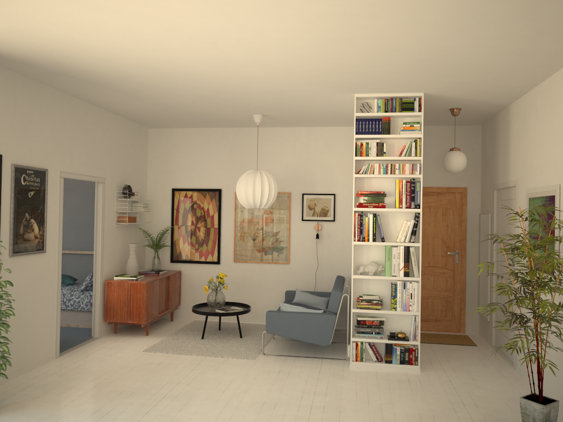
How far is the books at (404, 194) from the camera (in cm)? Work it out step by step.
Edge pixels: (404, 180), (404, 208)
Real size ~ 30.5 cm
Size in pixels = 208 - 180 = 28 px
Focal length ~ 490 px
Distance from the camera = focal length * real size / size in pixels = 490 * 30.5 / 28 = 533.8 cm
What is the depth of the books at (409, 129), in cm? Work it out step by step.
Edge pixels: (400, 128), (420, 129)
Real size ~ 21.1 cm
Size in pixels = sqrt((420 - 400)**2 + (129 - 128)**2) = 20 px
Distance from the camera = focal length * real size / size in pixels = 490 * 21.1 / 20 = 517.0 cm
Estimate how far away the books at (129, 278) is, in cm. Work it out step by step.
Edge pixels: (113, 277), (143, 278)
Real size ~ 39.1 cm
Size in pixels = sqrt((143 - 113)**2 + (278 - 277)**2) = 30 px
Distance from the camera = focal length * real size / size in pixels = 490 * 39.1 / 30 = 638.6 cm
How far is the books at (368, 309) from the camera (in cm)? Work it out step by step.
Edge pixels: (353, 309), (380, 309)
Real size ~ 28.9 cm
Size in pixels = 380 - 353 = 27 px
Distance from the camera = focal length * real size / size in pixels = 490 * 28.9 / 27 = 524.5 cm
